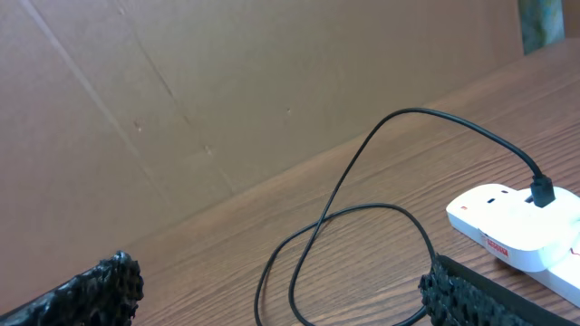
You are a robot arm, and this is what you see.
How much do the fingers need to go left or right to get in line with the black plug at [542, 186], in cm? 19.4 cm to the right
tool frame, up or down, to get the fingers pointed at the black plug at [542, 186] Down
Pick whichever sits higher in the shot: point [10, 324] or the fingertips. The fingertips
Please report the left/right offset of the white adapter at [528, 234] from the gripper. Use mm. 178 mm to the right
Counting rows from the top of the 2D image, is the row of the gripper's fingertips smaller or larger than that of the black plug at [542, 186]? Larger
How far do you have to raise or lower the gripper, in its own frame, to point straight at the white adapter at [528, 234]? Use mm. 67 mm down
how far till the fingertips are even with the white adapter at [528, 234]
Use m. Roughly 0.103 m
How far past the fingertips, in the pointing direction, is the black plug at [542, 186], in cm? Roughly 12.3 cm
